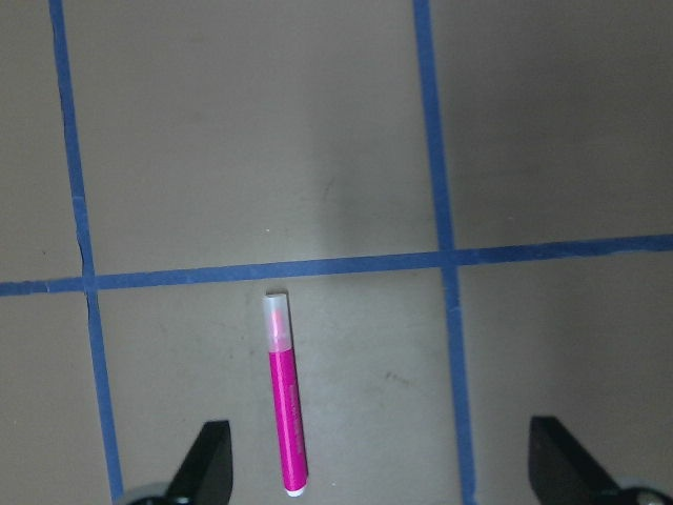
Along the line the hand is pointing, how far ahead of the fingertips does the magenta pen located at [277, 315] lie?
The approach-axis offset between the TCP and the magenta pen located at [277, 315] is 15.6 cm.

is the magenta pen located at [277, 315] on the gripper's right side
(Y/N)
N

